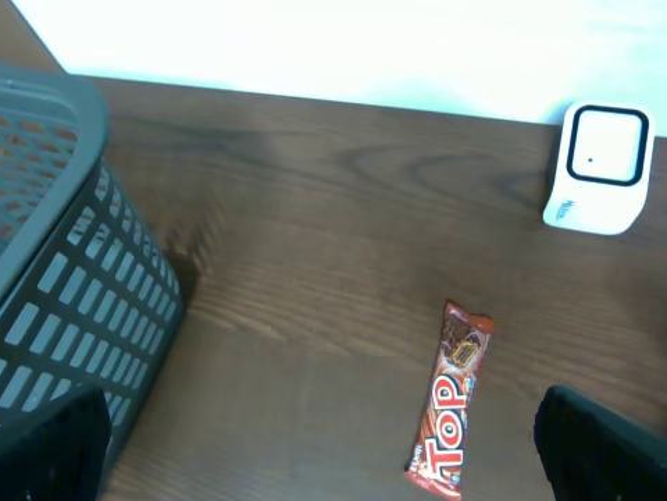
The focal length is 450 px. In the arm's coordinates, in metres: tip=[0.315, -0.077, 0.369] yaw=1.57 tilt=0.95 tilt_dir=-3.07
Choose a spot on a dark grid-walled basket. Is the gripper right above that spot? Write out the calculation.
Dark grid-walled basket: pixel (27, 305)
Going straight down, the gripper lands at: (354, 473)
Gap right in the picture ≈ -0.194 m
Gap up in the picture ≈ 0.084 m
Picture right, in the arm's axes = (cos(yaw), sin(yaw)) = (cos(1.57), sin(1.57)) = (0.001, 1.000)
Picture up, in the arm's axes = (-sin(yaw), cos(yaw)) = (-1.000, 0.001)
Move = gap right × picture right + gap up × picture up = -0.194 × (0.001, 1.000) + 0.084 × (-1.000, 0.001) = (-0.084, -0.194) m
Goal = tip + move = (0.315, -0.077) + (-0.084, -0.194) = (0.231, -0.271) m
Length of the move = √((-0.084)² + (-0.194)²) = 0.211 m
Lined up (within 0.02 m)? 0.211 ≥ 0.02, so no
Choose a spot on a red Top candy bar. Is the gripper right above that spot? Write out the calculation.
Red Top candy bar: pixel (437, 458)
Going straight down, the gripper lands at: (354, 473)
Gap right in the picture ≈ 0.076 m
Gap up in the picture ≈ 0.012 m
Picture right, in the arm's axes = (cos(yaw), sin(yaw)) = (cos(1.57), sin(1.57)) = (0.001, 1.000)
Picture up, in the arm's axes = (-sin(yaw), cos(yaw)) = (-1.000, 0.001)
Move = gap right × picture right + gap up × picture up = 0.076 × (0.001, 1.000) + 0.012 × (-1.000, 0.001) = (-0.012, 0.076) m
Goal = tip + move = (0.315, -0.077) + (-0.012, 0.076) = (0.303, -0.001) m
Length of the move = √((-0.012)² + 0.076²) = 0.077 m
Lined up (within 0.02 m)? 0.077 ≥ 0.02, so no
